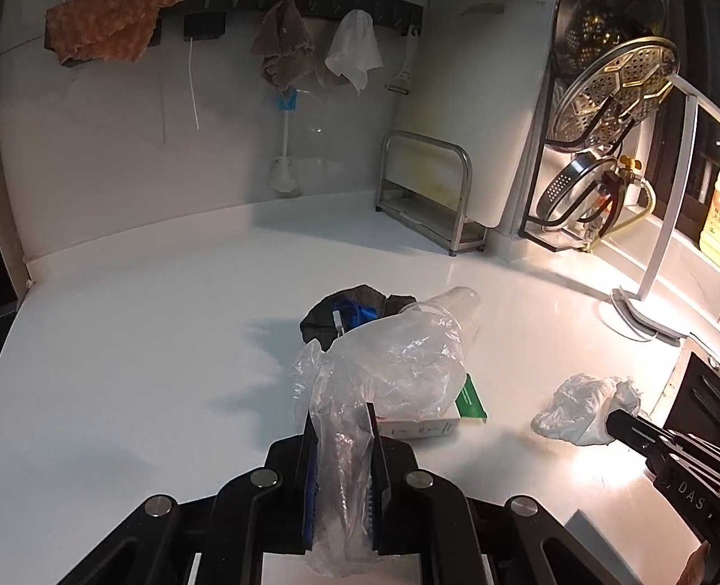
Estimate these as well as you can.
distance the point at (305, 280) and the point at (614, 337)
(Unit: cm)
44.3 cm
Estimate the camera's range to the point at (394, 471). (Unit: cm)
8.0 cm
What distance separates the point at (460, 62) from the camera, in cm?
44.4 cm
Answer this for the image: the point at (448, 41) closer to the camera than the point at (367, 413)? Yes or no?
no
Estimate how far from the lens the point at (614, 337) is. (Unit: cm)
39.0 cm
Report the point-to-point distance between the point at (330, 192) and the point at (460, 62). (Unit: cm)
33.8 cm
